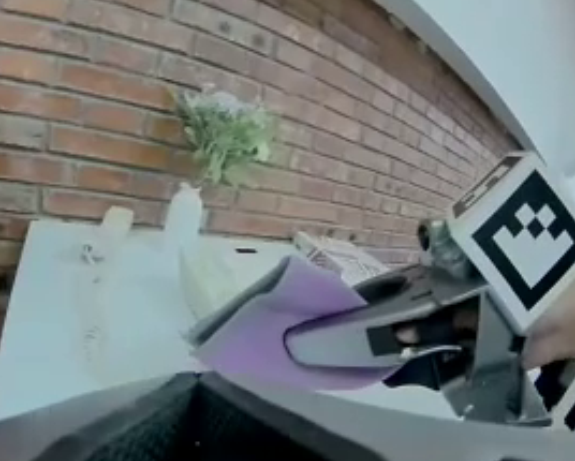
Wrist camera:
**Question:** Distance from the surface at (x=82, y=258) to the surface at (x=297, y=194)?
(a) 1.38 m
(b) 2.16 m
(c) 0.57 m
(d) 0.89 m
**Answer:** c

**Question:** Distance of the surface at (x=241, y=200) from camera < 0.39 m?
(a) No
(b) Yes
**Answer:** a

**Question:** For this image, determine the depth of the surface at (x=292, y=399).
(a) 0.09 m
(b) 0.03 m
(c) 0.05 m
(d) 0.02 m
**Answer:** a

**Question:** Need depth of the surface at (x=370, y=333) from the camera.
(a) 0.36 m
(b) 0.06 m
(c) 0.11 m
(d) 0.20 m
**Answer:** d

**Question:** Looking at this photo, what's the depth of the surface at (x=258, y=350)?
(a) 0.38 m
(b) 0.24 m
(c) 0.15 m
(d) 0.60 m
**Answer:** b

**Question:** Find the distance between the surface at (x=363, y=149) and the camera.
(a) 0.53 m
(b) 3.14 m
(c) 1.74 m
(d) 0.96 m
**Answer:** d

